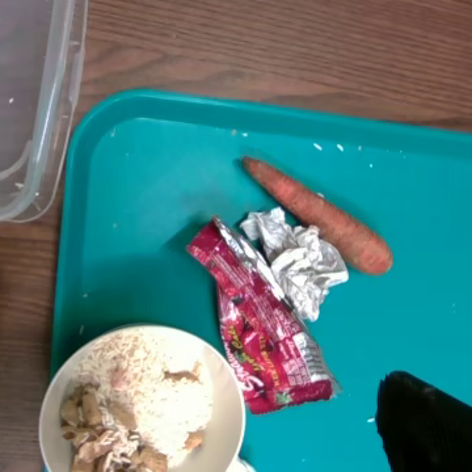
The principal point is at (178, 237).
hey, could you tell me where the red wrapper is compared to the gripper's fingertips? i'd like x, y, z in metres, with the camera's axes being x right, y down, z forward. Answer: (0.063, 0.039, 0.177)
